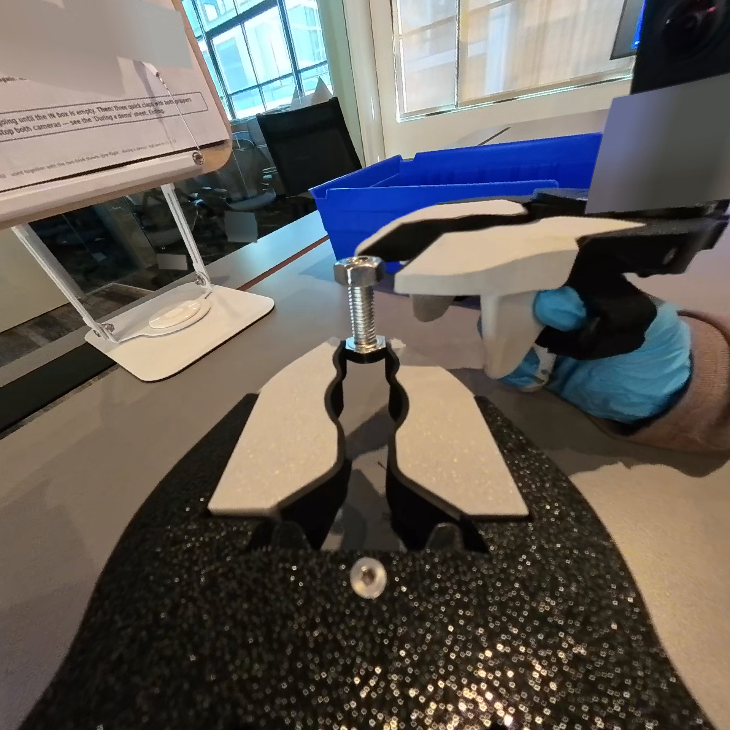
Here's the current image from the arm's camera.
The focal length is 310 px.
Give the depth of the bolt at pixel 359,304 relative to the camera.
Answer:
roughly 12 centimetres
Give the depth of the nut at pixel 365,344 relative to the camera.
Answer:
roughly 12 centimetres
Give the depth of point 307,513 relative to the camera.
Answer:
roughly 7 centimetres
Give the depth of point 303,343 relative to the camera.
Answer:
roughly 31 centimetres
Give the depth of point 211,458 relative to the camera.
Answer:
roughly 7 centimetres
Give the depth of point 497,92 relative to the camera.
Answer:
roughly 323 centimetres
